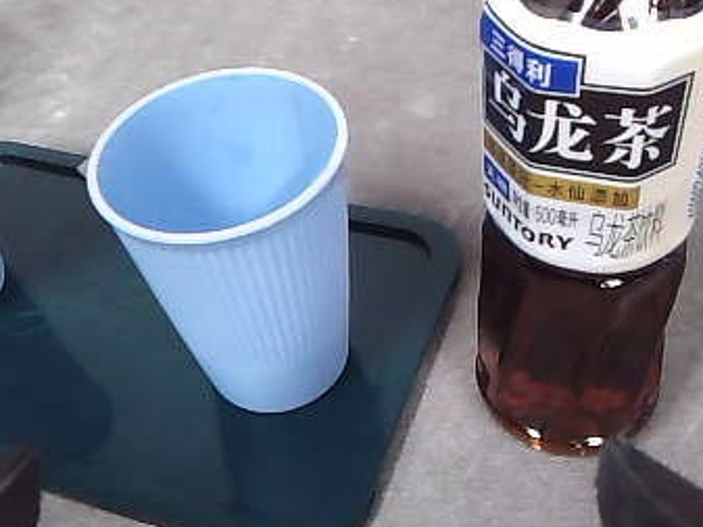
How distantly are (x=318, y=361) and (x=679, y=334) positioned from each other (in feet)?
0.445

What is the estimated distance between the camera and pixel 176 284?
283 millimetres

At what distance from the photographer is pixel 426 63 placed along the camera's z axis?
0.481m

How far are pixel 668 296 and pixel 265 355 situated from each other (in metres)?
0.127

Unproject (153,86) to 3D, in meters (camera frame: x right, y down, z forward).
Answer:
(-0.105, -0.094, 0.493)

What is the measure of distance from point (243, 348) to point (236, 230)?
0.059 metres

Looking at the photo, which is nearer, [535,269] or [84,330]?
[535,269]

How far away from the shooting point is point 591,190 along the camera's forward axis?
0.234 meters

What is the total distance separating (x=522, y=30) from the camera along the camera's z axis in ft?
0.704

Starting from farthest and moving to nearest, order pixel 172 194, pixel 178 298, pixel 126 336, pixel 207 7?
pixel 207 7
pixel 126 336
pixel 172 194
pixel 178 298

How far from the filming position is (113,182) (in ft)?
0.964

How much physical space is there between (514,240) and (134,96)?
286mm

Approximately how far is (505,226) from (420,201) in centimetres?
15.3

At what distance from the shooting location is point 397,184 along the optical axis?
424mm

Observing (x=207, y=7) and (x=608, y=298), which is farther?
(x=207, y=7)

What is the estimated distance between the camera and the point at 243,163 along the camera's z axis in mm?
333

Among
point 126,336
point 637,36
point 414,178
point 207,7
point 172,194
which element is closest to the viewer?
point 637,36

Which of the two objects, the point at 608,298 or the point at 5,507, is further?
the point at 608,298

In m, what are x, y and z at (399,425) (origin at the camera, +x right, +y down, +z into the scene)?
(0.017, 0.058, 0.339)

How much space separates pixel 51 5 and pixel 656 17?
440mm

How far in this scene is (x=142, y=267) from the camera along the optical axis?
0.287 metres

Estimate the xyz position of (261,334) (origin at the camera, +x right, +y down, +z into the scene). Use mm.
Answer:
(-29, 23, 304)

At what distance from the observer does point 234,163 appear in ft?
1.092
